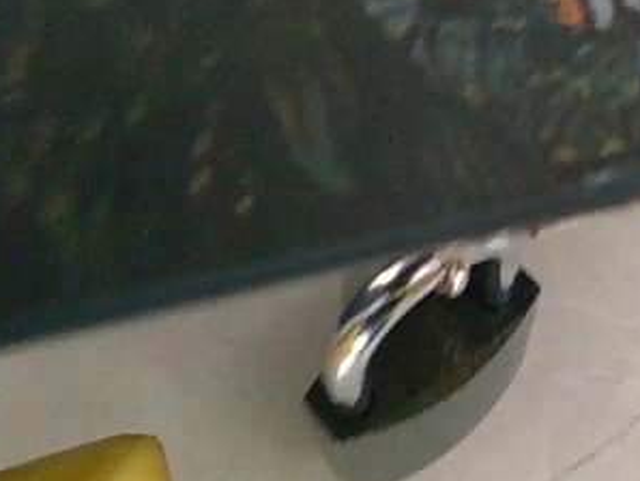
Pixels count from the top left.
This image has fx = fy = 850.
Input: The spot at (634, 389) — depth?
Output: 5.6 in.
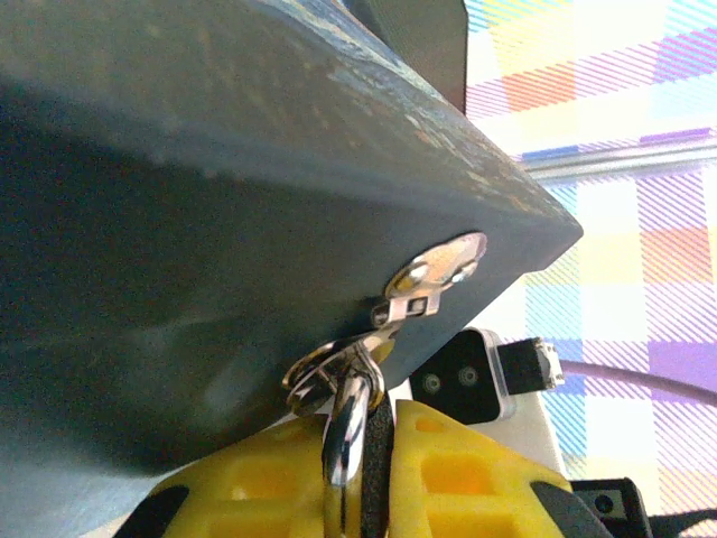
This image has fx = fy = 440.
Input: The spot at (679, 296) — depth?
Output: 25.8 in.
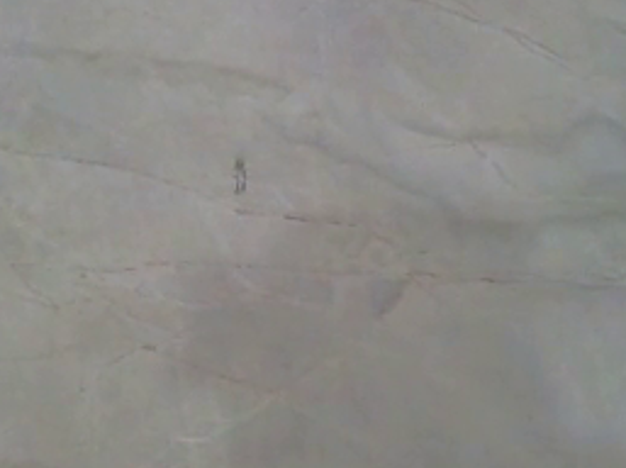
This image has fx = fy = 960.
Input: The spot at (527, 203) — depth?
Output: 8.1 in.
